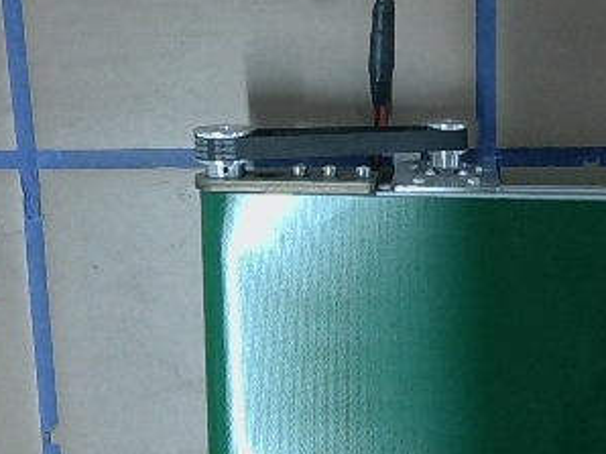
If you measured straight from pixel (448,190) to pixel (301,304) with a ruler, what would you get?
0.083 metres

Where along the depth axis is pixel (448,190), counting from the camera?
0.408 metres

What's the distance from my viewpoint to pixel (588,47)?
0.451 metres

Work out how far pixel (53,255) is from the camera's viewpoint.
0.518 metres

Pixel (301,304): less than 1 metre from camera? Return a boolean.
True

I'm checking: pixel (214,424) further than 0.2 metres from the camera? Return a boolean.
True

